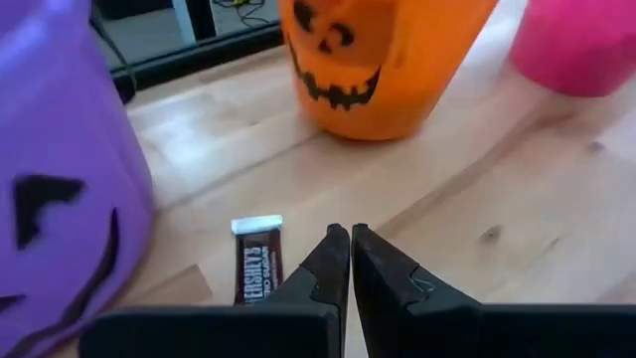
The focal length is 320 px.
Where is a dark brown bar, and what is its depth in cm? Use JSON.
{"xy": [257, 270], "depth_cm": 18.8}
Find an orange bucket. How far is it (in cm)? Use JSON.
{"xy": [383, 60], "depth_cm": 17.7}
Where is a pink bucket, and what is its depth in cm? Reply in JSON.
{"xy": [582, 42], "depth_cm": 27.5}
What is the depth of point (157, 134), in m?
0.256
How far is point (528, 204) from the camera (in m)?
0.227
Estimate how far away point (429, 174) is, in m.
0.241
